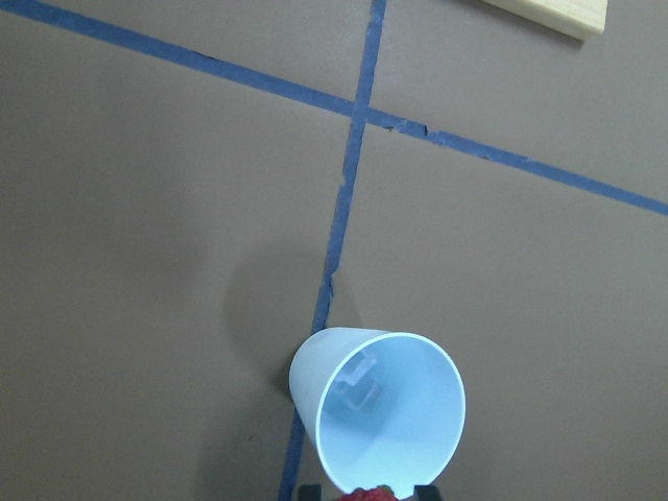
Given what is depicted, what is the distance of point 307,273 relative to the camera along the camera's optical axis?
11.51 inches

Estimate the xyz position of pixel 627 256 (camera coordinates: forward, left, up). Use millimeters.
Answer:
(384, -232, -2)

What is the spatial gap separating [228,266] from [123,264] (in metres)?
0.06

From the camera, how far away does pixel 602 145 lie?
1.222 feet

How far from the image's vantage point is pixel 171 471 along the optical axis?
10.49 inches

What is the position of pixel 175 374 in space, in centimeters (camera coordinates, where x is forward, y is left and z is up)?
(26.7, 8.7, -6.6)

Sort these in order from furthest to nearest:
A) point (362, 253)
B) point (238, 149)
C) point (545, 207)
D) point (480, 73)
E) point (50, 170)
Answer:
1. point (545, 207)
2. point (480, 73)
3. point (362, 253)
4. point (238, 149)
5. point (50, 170)

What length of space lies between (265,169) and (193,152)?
0.04m

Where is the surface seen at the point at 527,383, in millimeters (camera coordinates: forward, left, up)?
(352, -140, -94)

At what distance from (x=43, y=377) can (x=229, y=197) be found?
13.2 cm

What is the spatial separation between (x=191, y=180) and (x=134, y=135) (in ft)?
0.12

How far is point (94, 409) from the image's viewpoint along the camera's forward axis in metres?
0.25

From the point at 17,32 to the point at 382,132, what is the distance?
0.664 ft

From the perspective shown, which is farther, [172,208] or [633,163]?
[633,163]

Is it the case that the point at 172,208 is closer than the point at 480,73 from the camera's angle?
Yes

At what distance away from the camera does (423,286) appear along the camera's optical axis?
12.61 inches

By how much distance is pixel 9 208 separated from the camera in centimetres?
23.8

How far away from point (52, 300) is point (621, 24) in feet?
1.45

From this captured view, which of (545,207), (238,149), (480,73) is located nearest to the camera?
(238,149)

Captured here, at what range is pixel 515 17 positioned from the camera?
1.122ft

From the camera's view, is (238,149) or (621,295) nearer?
(238,149)

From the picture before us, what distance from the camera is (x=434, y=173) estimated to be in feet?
1.06

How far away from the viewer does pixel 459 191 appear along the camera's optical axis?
1.079 ft
